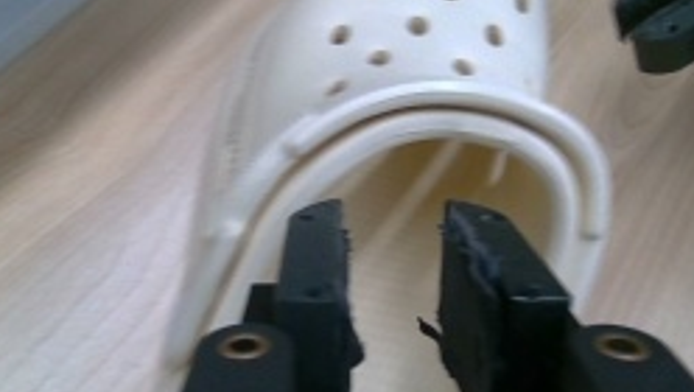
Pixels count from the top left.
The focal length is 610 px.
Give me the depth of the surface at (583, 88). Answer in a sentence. The surface at (583, 88) sits 28.7 cm from the camera.
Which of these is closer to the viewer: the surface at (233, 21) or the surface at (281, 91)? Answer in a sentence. Out of the surface at (233, 21) and the surface at (281, 91), closest to the camera is the surface at (281, 91).
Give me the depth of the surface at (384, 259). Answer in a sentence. In camera coordinates, the surface at (384, 259) has a depth of 22.4 cm.
